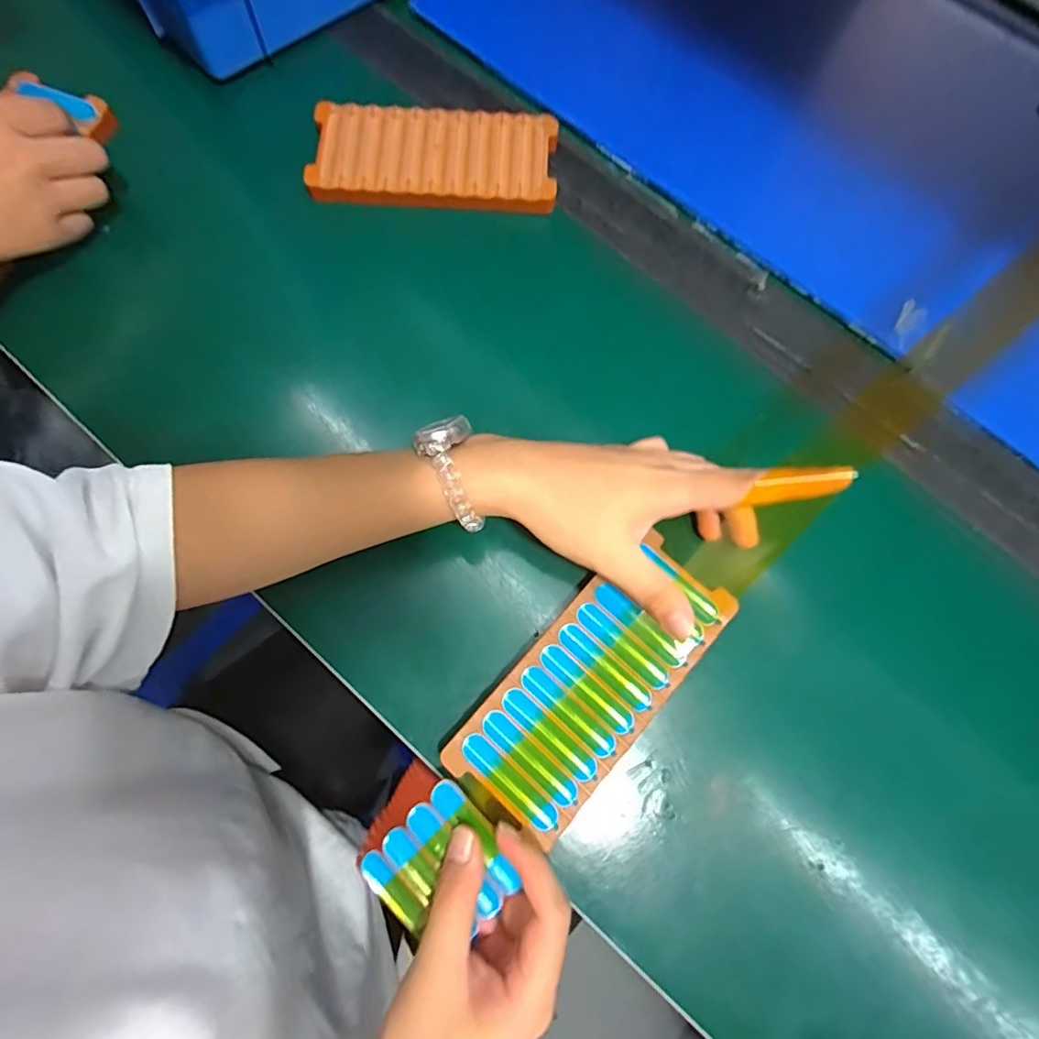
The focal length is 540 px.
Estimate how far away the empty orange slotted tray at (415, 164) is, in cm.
39.3
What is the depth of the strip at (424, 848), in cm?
27.1
